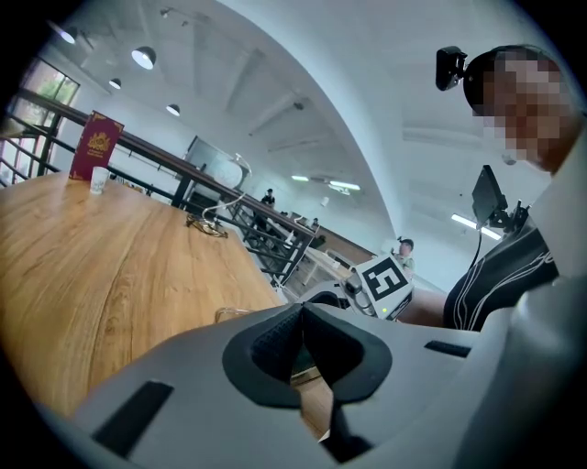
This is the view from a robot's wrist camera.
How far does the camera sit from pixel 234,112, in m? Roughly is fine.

3.86 m

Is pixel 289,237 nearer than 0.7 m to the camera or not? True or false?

false

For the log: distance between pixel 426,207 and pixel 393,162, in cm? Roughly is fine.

230 cm

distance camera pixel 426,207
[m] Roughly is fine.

3.17 m

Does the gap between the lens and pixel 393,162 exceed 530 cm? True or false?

false

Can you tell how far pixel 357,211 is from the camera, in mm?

4904 mm

